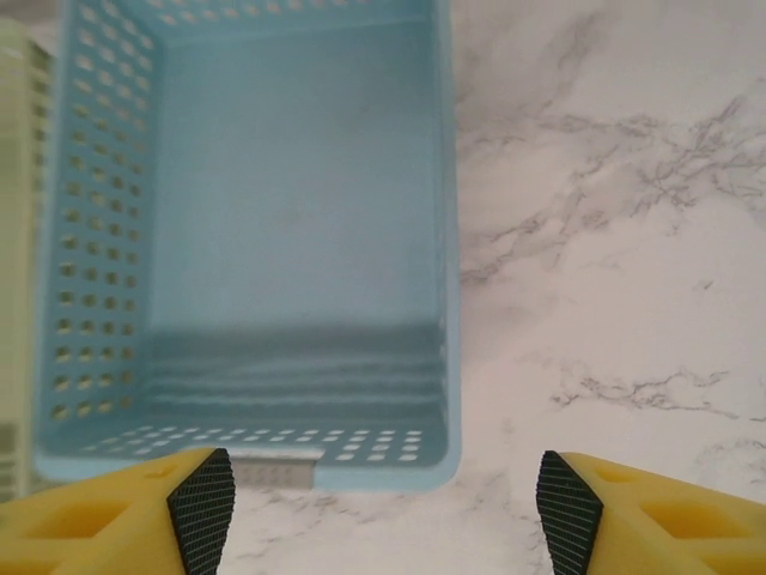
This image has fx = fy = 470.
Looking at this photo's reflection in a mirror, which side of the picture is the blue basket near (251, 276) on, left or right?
Right.
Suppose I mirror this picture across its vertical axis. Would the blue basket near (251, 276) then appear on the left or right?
Right.
